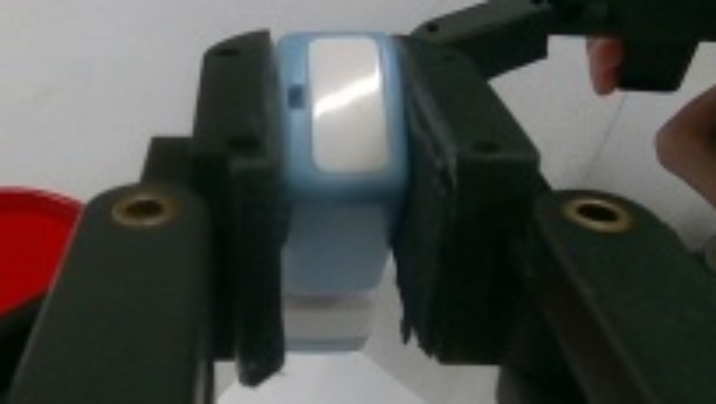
1. Please tell me the depth of the spot at x=187, y=64 as seen from the camera. Measure in centimeters.
28.7 centimetres.
2. Which is at a greater distance from the camera, the spot at x=668, y=342 or the spot at x=54, y=131?
The spot at x=54, y=131.
3. What is the distance between the camera and the spot at x=135, y=156? Measure in centimeters.
25.1 centimetres.
4. Could you estimate how far the spot at x=545, y=216 is from the camera? Measure in centimeters.
8.1 centimetres.
5. Tell me how far into the scene the spot at x=173, y=5 sits, measured from the camera. Measure in centimeters.
30.7 centimetres.
6. What distance is there between the spot at x=545, y=216 and the spot at x=668, y=342? Measure in centimeters.
2.0 centimetres.
7. Has the spot at x=472, y=121 got more than 20 centimetres of space between it and the camera? Yes or no?
No.
